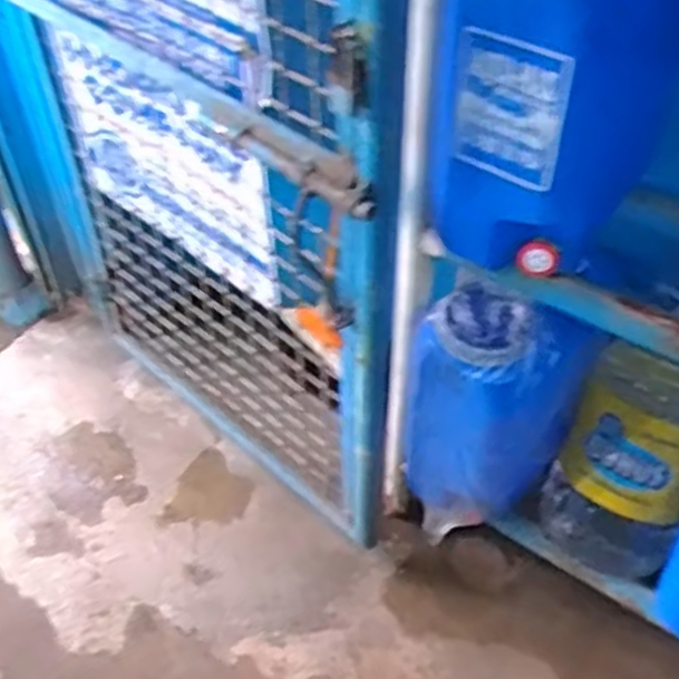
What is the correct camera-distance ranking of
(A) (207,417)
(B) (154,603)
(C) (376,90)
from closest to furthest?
(C) (376,90), (B) (154,603), (A) (207,417)

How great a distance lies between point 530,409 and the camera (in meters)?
1.17

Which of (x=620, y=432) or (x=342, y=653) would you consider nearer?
(x=620, y=432)

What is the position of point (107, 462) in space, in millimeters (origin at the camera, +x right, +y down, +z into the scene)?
(-433, 227, 1621)

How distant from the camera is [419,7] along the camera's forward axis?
839 millimetres

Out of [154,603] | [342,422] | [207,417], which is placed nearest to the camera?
[342,422]

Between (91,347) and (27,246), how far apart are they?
0.24m

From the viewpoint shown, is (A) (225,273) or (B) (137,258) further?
(B) (137,258)

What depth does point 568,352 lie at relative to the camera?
116.7 centimetres

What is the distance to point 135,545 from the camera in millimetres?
1537

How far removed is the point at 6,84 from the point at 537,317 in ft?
2.98

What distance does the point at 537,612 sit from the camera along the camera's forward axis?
4.812 feet

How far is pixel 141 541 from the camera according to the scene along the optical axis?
1.54 meters

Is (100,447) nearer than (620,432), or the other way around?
(620,432)

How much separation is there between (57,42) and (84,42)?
0.07m

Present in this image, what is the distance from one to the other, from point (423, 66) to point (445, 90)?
0.04 meters

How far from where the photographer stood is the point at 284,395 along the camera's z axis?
4.515 ft

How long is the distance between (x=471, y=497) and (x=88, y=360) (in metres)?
0.87

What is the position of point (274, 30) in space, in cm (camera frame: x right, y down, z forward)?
(-6.4, -30.8, 83.4)

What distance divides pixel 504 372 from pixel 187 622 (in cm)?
73.0

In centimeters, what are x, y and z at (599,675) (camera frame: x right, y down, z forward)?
(39.4, 50.7, 140.9)

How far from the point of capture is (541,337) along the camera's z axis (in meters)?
1.09

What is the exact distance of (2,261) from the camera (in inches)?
68.34
